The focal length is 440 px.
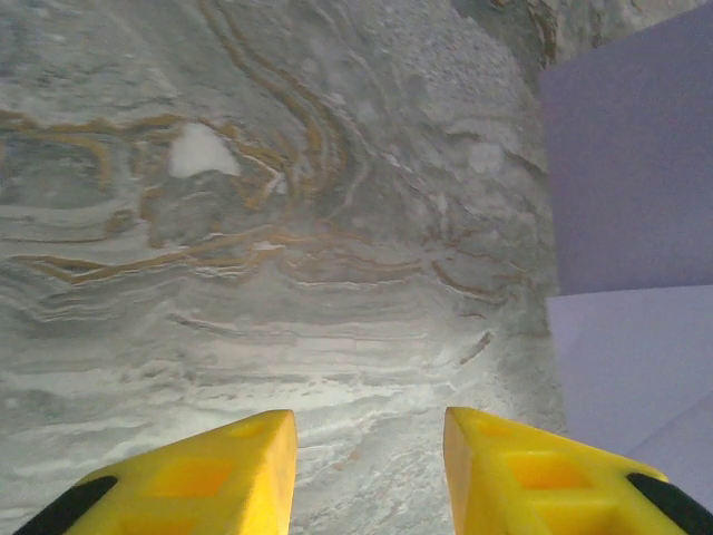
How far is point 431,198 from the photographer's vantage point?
0.641 ft

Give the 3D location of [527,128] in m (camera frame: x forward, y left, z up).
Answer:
(0.229, -0.087, 0.073)

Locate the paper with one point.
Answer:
(635, 223)

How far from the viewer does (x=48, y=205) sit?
122 mm

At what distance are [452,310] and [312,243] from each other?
0.254 feet

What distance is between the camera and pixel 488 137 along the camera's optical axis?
214 millimetres

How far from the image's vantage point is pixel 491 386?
0.714 feet

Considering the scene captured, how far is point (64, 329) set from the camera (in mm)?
124

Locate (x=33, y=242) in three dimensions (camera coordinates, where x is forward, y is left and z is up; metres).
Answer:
(0.120, 0.091, 0.007)

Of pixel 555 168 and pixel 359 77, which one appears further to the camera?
pixel 555 168

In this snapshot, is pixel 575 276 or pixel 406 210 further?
pixel 575 276

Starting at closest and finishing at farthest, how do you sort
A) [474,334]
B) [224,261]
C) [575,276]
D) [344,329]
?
[224,261] < [344,329] < [474,334] < [575,276]

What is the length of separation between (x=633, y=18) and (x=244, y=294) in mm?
307

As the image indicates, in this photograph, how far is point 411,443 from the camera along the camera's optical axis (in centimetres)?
19.2

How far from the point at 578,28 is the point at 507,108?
0.084m

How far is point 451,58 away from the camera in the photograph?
0.657 feet

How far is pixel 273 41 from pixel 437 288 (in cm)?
11.9

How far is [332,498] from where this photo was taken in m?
0.172
